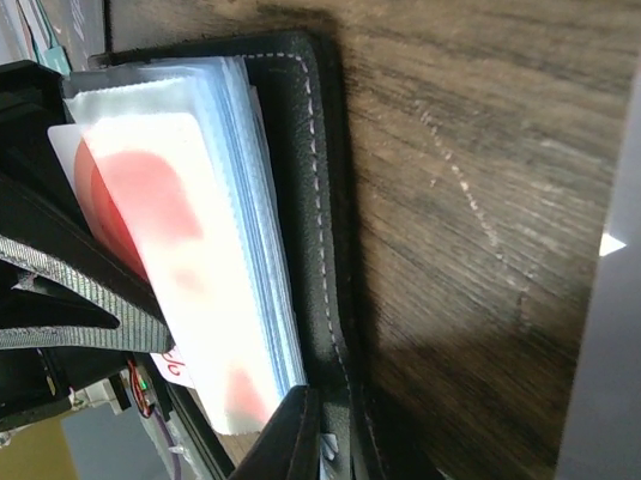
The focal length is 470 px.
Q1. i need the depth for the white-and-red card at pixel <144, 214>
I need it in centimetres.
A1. Around 10.1 centimetres

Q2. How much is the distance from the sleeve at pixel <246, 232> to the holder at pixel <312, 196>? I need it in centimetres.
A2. Around 1.5 centimetres

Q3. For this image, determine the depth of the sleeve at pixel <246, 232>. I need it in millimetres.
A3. Around 84 millimetres

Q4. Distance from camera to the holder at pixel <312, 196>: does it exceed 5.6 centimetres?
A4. Yes

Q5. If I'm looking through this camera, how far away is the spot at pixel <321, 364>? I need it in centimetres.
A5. Around 9.1 centimetres

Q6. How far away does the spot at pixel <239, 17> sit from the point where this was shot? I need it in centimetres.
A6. Around 8.6 centimetres

